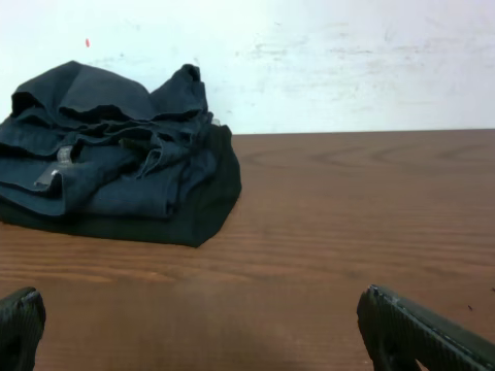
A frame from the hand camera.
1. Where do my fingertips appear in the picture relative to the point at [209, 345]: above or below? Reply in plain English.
In the picture, the fingertips are above the point at [209, 345].
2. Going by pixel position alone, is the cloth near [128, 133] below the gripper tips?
No.
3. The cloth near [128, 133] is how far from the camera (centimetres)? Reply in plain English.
The depth of the cloth near [128, 133] is 38.0 cm.
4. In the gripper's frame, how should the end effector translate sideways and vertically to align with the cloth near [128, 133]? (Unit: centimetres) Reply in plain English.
Aligning the claw with the cloth near [128, 133] in the tool frame takes 8.4 cm to the left and 4.2 cm down.
